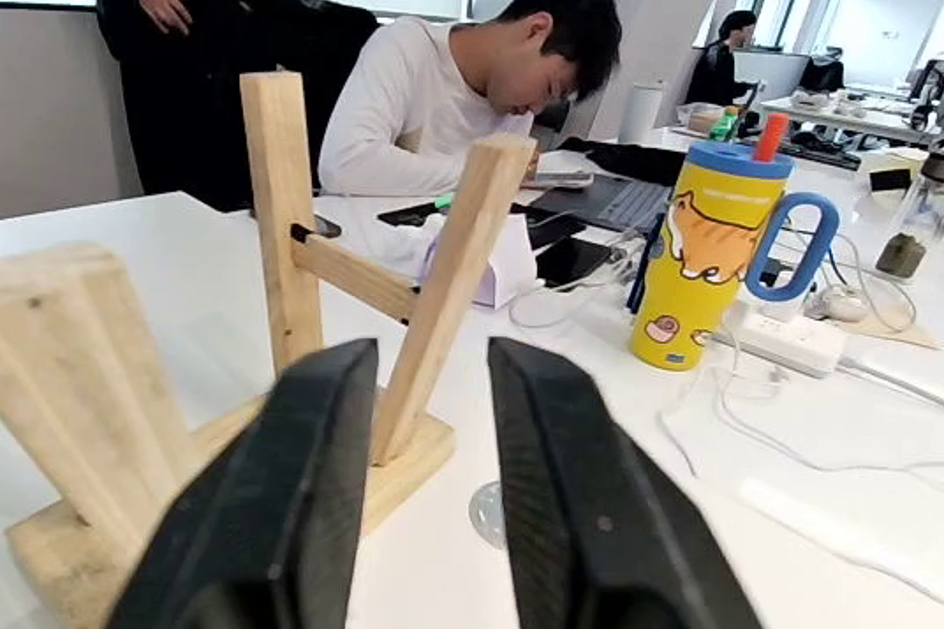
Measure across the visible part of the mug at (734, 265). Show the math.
Real size: about 19.8 cm
Endpoints: (697, 363), (776, 156)
Size in the image = sqrt((776 - 697)^2 + (363 - 156)^2) = 222 px
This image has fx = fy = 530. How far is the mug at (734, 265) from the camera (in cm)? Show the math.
Depth = focal length * real size / size in the image = 530 * 19.8 / 222 = 47.3 cm
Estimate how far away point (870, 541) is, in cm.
36.5
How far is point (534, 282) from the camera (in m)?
0.674
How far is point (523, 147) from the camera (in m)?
0.227
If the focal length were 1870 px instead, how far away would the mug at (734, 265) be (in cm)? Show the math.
Depth = focal length * real size / size in the image = 1870 * 19.8 / 222 = 166.8 cm
